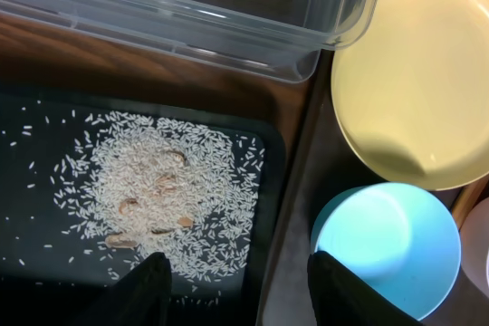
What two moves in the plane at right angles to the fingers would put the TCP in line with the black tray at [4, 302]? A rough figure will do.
left 20 cm / down 15 cm
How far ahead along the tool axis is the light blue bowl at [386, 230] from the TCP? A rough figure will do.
15 cm
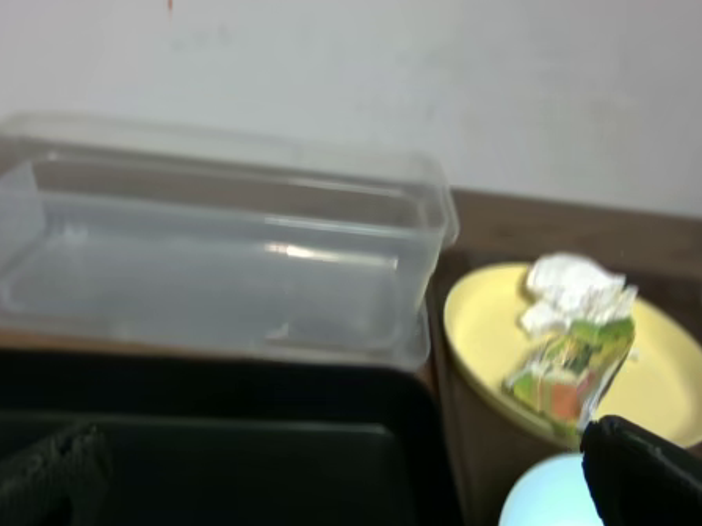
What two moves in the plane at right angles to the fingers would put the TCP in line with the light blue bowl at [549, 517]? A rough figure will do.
right 10 cm / down 14 cm
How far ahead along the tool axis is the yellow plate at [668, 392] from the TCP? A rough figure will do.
21 cm
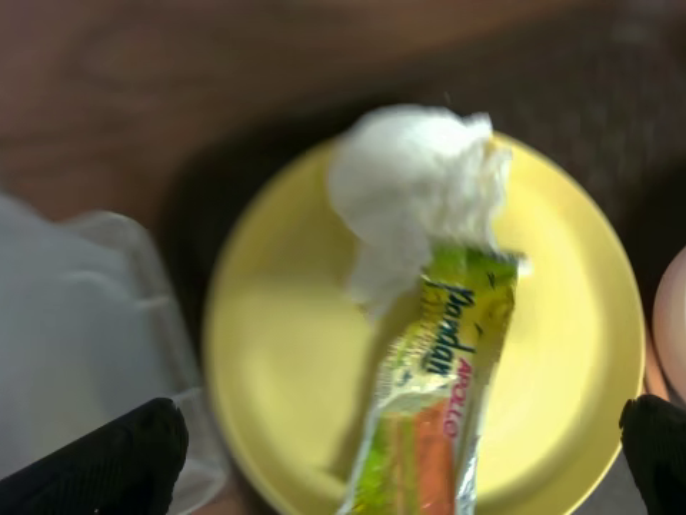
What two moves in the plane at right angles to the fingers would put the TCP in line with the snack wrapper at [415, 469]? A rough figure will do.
right 1 cm / down 9 cm
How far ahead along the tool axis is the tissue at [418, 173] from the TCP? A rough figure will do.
12 cm
